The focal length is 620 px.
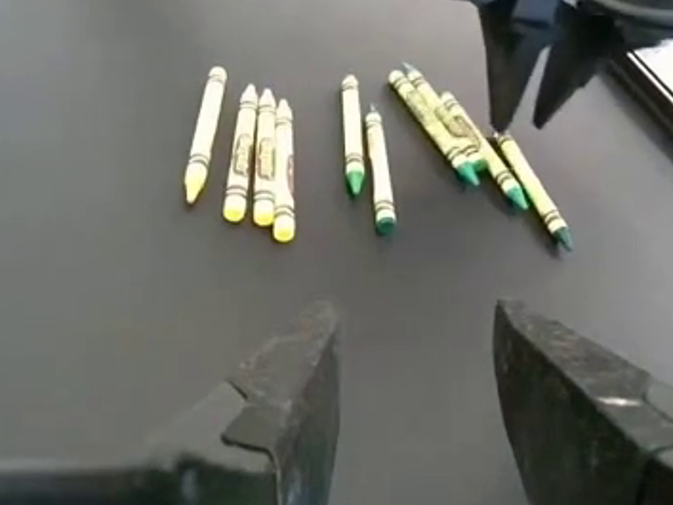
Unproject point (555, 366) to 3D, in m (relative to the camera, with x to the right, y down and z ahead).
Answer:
(0.028, 0.015, 0.078)

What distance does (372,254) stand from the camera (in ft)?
0.890

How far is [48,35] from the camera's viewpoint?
30.0 centimetres

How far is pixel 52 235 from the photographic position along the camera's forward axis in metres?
0.228

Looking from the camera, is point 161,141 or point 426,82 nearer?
point 161,141

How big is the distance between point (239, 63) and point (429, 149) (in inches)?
4.47

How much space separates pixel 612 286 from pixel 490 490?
0.142 meters

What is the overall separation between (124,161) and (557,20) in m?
0.218

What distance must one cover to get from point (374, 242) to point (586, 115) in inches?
9.01

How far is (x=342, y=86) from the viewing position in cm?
34.5

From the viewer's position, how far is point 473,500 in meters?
0.211

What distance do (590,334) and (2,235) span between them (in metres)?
0.246

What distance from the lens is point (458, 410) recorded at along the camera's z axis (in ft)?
0.762

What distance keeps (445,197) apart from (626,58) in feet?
0.863

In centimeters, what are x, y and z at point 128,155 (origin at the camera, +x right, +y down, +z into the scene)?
(-8.8, -4.2, 26.5)

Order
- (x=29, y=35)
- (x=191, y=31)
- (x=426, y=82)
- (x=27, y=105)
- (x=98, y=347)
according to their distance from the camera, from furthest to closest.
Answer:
(x=426, y=82) → (x=191, y=31) → (x=29, y=35) → (x=27, y=105) → (x=98, y=347)

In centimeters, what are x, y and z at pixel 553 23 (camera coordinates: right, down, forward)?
(10.9, -11.4, 30.0)

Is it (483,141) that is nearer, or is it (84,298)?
(84,298)

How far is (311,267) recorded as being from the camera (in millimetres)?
256

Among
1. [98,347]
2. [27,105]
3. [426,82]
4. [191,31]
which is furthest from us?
[426,82]

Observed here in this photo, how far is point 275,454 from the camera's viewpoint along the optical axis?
0.204ft

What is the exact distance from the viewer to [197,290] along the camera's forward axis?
232 mm

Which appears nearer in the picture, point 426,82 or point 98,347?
point 98,347
